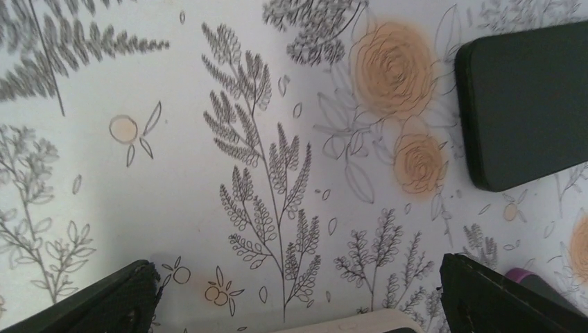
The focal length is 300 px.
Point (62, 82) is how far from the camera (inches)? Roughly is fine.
around 3 inches
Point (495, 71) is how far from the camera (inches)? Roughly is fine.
around 5 inches
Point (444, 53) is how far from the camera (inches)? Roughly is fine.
around 5 inches
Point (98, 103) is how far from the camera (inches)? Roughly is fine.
around 4 inches
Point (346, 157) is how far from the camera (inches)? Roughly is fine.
around 5 inches
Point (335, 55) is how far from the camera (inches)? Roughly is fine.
around 4 inches
